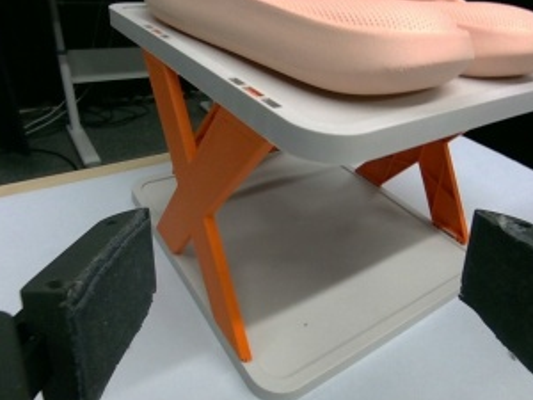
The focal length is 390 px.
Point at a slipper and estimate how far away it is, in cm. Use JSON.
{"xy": [357, 45], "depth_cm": 15.0}
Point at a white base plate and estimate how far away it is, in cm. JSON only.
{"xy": [345, 265], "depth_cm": 31.9}
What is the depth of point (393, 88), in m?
0.156
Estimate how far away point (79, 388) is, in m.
0.065
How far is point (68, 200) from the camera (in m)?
0.367
